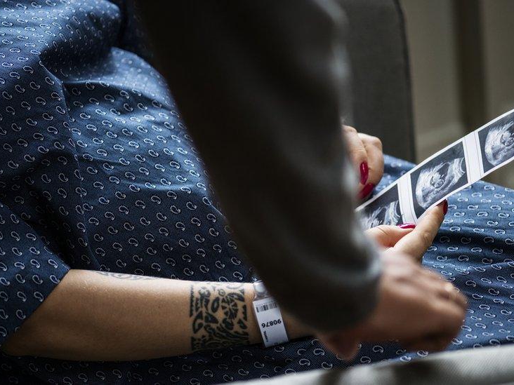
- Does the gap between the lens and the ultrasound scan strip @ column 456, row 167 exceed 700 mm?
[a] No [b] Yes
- b
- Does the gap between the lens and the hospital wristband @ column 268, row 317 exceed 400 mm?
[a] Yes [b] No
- a
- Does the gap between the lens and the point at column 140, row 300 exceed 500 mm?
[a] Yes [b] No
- a
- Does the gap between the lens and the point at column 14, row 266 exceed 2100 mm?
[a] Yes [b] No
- b
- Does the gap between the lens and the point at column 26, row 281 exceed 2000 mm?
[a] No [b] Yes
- a
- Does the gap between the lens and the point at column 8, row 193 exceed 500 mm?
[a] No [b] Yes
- b
